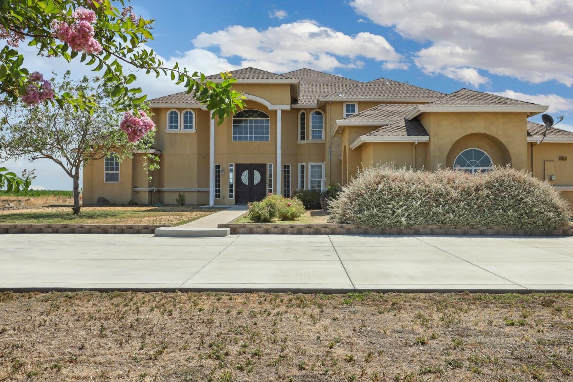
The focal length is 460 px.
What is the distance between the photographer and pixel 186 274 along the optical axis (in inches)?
310

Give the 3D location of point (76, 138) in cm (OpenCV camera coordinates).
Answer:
(-961, -240, 2122)

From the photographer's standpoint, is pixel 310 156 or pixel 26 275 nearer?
pixel 26 275

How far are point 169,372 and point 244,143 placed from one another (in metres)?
23.4

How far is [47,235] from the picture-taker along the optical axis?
1406 centimetres

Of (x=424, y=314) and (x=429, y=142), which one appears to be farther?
(x=429, y=142)

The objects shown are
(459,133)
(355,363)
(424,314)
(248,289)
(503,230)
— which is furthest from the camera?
(459,133)

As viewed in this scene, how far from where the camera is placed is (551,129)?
21.3 metres

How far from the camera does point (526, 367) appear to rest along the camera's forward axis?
4.02 meters

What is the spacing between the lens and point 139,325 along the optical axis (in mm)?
5196

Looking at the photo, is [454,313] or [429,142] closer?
[454,313]

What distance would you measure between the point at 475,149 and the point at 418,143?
2.62m

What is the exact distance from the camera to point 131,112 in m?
5.65

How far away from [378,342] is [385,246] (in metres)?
7.04

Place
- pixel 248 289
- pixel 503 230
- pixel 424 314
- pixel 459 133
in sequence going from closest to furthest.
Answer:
pixel 424 314, pixel 248 289, pixel 503 230, pixel 459 133

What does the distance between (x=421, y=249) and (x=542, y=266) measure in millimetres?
2825

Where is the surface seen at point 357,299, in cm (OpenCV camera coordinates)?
(96, 148, 623)

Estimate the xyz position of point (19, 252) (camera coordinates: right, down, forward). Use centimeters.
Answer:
(-602, 139, 1051)

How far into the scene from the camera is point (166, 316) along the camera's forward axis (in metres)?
5.52

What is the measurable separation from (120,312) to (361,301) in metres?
3.07

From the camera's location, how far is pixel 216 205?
86.7 feet

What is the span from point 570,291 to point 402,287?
2.47 metres

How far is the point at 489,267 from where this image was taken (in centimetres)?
847
